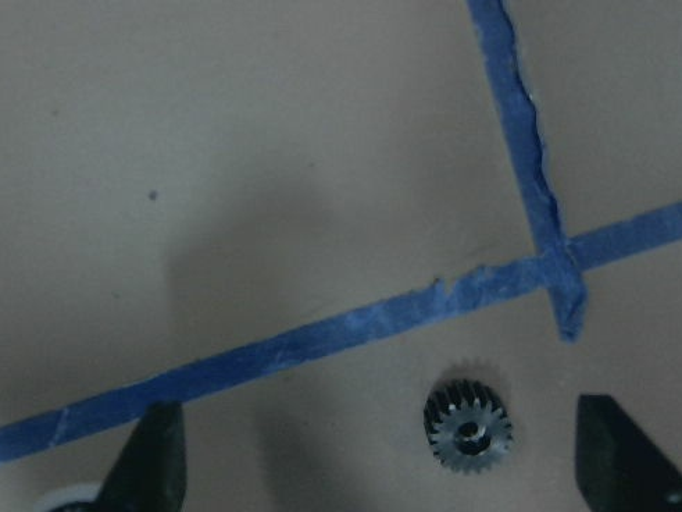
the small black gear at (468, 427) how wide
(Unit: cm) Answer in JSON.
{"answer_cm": 2.2}
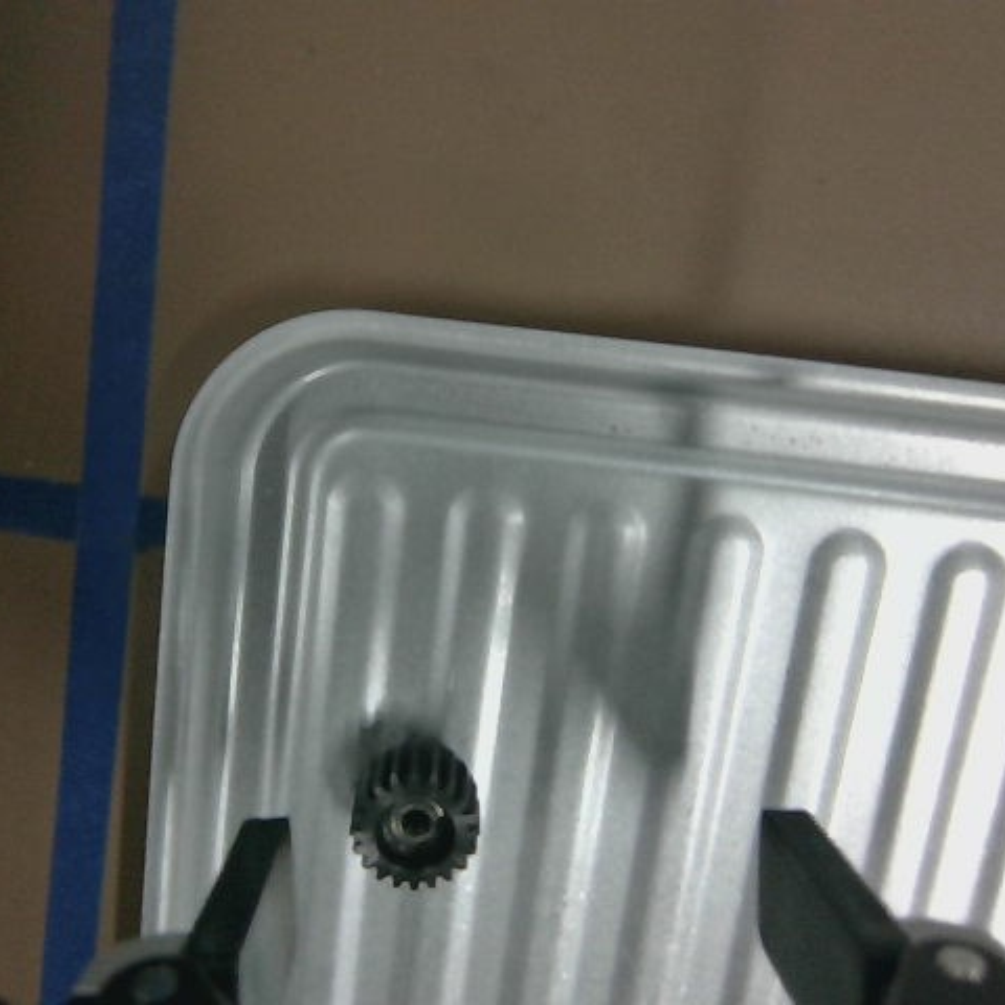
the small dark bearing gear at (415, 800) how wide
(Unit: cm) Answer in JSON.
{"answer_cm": 2.1}
